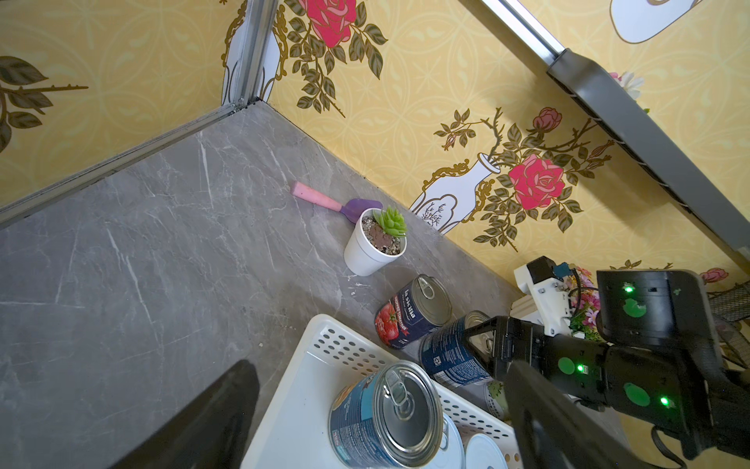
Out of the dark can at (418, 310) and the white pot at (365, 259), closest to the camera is the dark can.
